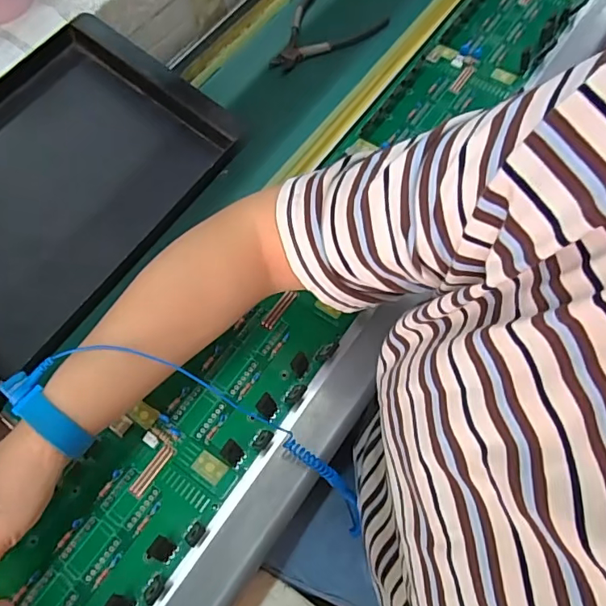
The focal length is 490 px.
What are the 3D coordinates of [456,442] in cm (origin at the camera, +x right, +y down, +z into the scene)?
(7.8, 7.4, 26.8)

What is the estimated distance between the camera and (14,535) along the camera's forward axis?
26.9 centimetres

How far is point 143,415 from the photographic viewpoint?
400mm

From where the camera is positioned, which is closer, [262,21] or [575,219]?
[575,219]

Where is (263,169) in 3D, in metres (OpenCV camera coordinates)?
(-0.047, -0.139, 0.524)

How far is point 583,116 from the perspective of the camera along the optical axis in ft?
0.714

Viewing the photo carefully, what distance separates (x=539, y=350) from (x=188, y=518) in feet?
0.908

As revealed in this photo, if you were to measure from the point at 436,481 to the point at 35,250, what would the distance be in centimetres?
39.8

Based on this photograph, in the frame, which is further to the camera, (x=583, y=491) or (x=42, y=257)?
(x=42, y=257)

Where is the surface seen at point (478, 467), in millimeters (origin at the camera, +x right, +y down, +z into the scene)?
(85, 84, 256)

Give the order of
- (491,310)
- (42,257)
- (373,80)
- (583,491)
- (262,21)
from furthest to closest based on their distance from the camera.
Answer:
(262,21), (373,80), (42,257), (491,310), (583,491)

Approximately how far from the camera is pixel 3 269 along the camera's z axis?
0.427 meters

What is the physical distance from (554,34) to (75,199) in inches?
22.55

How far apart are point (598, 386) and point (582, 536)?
0.200 feet

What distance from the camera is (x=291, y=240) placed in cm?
32.9

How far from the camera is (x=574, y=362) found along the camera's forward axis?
0.226m

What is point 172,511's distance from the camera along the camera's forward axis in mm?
369

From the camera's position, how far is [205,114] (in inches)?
19.83

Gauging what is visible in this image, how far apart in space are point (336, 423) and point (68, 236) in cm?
30.7

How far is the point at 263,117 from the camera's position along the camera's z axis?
544 mm

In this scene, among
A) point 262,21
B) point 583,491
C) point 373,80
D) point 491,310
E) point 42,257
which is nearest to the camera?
point 583,491

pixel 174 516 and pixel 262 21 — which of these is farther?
pixel 262 21

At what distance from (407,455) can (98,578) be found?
24.6cm
